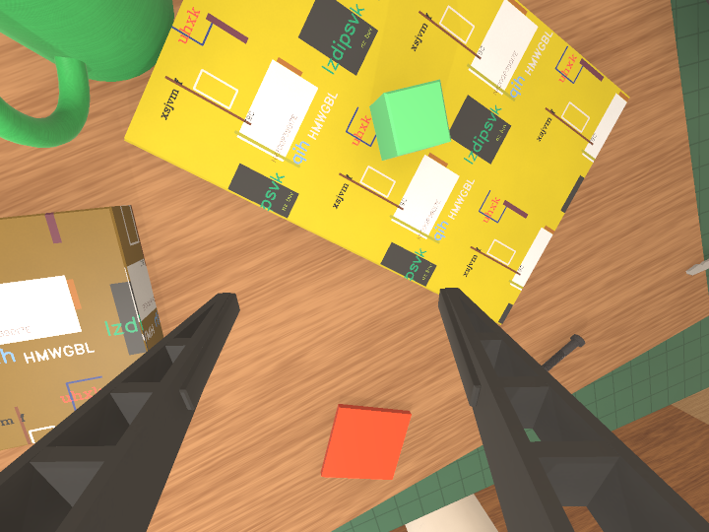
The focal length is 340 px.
Side offset from my fingertips to the block seen at [410, 119]? Roughly is fine.

Probably 3 centimetres to the right.

so is the box seen at [68, 313] left of the tool tip or what
Write 1 for yes and 0 for no.

1

what correction lines the end effector up with the tile seen at [365, 442]? horizontal and vertical
Roughly is fine.

Adjust 1 centimetre to the right and 16 centimetres down.

